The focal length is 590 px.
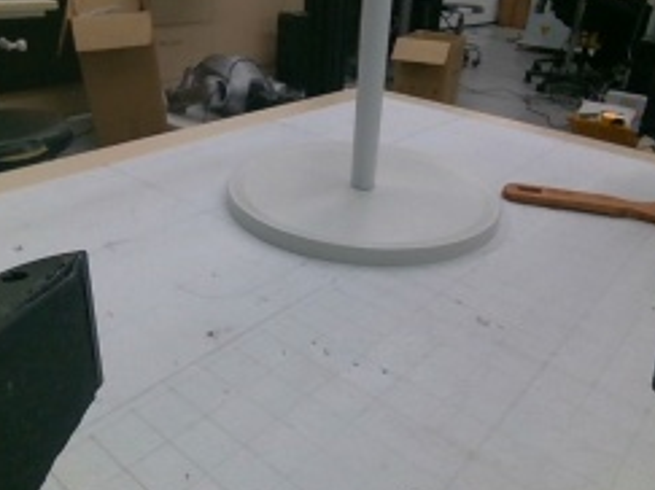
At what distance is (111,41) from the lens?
2161 mm

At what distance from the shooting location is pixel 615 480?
23.3 cm

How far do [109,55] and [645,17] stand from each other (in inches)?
114.66

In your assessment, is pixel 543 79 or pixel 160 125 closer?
pixel 160 125

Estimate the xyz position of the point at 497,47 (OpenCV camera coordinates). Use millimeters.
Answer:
(1249, -1461, 4319)

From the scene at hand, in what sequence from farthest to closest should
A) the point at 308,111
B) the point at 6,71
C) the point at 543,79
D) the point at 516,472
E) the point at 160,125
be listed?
the point at 543,79 → the point at 160,125 → the point at 6,71 → the point at 308,111 → the point at 516,472

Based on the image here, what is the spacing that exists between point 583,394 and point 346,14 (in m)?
2.16

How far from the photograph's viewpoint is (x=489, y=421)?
257mm

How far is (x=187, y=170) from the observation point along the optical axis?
50.3cm

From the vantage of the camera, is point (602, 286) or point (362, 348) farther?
point (602, 286)

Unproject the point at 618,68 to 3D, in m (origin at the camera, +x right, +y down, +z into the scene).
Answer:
(1.716, -1.043, 3.462)

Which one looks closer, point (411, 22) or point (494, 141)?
point (494, 141)

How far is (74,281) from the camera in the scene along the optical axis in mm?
87

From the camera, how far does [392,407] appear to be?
0.26 meters

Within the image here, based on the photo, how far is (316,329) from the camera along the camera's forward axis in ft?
1.01

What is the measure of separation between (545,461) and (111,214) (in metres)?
0.32

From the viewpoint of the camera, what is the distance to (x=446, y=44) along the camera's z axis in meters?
2.96

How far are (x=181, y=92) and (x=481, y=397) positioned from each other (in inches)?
106.06

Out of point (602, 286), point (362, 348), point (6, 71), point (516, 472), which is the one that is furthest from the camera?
point (6, 71)

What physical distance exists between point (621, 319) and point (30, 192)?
1.369 feet

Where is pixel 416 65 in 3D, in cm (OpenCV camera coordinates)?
(45.3, -91.7, 299.7)

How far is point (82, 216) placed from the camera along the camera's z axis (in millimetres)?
410

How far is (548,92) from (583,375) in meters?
3.57
